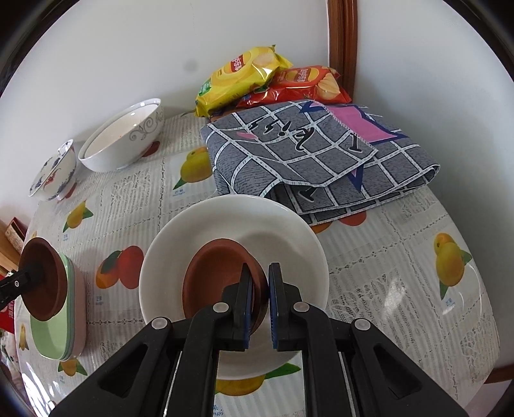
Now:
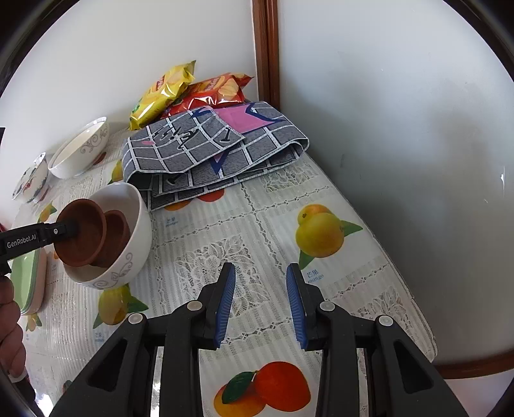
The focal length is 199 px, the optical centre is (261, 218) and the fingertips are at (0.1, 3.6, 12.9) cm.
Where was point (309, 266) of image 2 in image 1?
[446, 295]
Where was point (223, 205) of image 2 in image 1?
[369, 231]
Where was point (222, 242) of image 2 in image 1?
[382, 279]
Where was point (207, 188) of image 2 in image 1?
[350, 209]
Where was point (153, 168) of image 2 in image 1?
[293, 177]
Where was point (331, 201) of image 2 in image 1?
[451, 230]
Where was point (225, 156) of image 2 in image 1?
[360, 169]
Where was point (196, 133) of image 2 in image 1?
[312, 133]
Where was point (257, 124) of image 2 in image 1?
[379, 135]
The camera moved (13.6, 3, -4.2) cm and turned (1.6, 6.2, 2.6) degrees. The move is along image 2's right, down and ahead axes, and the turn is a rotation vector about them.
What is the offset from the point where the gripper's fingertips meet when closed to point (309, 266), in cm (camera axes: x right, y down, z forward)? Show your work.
In image 1: (446, 295)
Lens distortion: too large to triangulate
Estimated depth ≈ 18.5 cm
Right of the camera ≈ 4.7 cm
Down from the camera ≈ 4.7 cm
Offset = (right, down, depth) − fingertips = (4.7, 4.7, 18.5) − (0.1, 3.6, 12.9) = (4.6, 1.1, 5.6) cm
Would the fingertips close on that exact spot? no
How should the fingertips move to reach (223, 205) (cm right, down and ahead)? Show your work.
In image 1: (369, 231)
Lens distortion: too large to triangulate
Estimated depth ≈ 23.3 cm
Right of the camera = (x − centre x) × depth / focal length = (223 − 261) × 23.3 / 199 = -4.4 cm
Down from the camera = (y − centre y) × depth / focal length = (205 − 218) × 23.3 / 199 = -1.5 cm
Offset = (right, down, depth) − fingertips = (-4.4, -1.5, 23.3) − (0.1, 3.6, 12.9) = (-4.5, -5.1, 10.4) cm
Would the fingertips close on that exact spot? no
